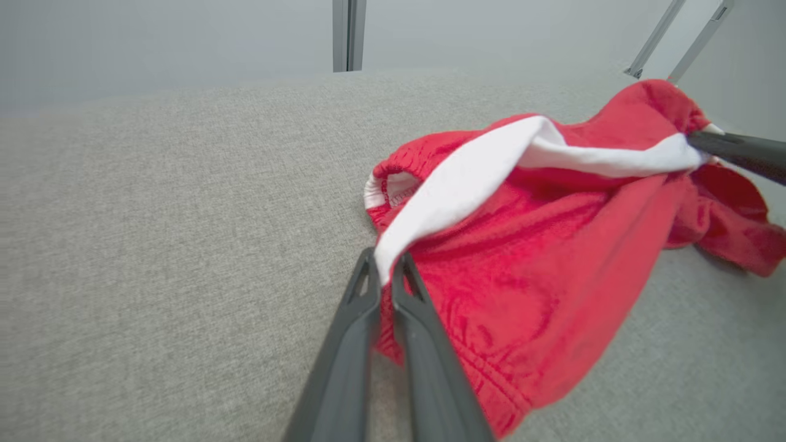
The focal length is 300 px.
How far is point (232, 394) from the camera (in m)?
0.109
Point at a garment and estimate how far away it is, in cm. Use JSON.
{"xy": [536, 206], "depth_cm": 15.5}
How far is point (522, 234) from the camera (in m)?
0.142
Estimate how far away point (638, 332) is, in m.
0.153
